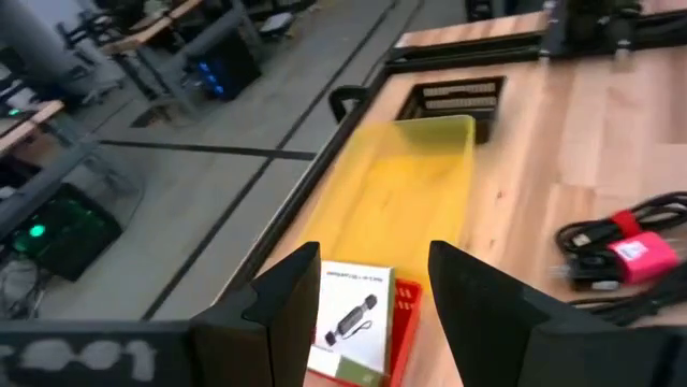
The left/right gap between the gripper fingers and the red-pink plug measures 26.3 centimetres to the right.
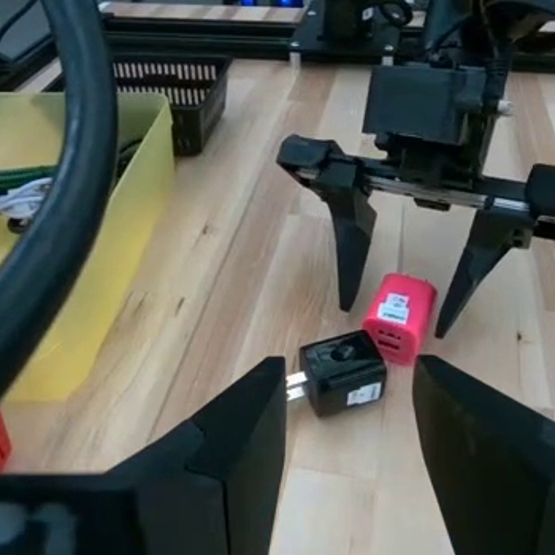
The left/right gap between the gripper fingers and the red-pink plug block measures 3.8 centimetres to the right.
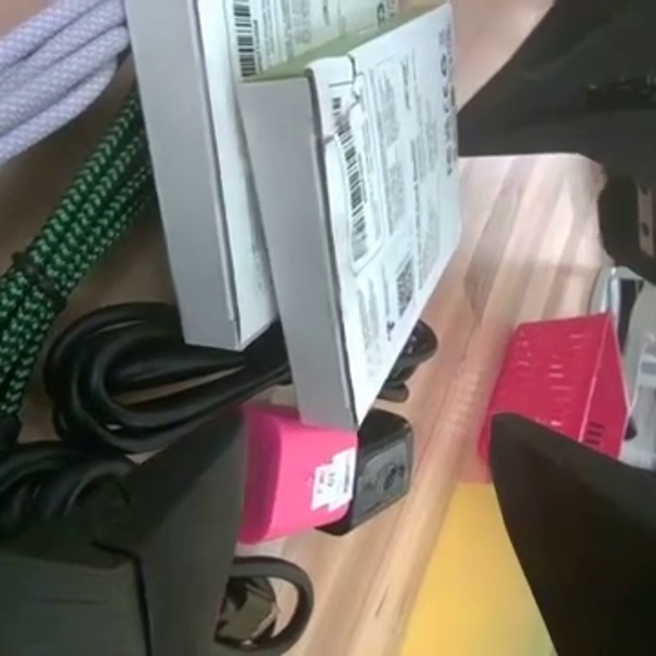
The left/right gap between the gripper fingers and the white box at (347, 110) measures 0.4 centimetres to the left.
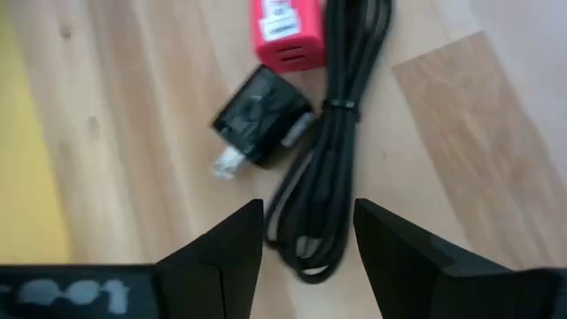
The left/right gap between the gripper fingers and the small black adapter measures 1.8 centimetres to the left.
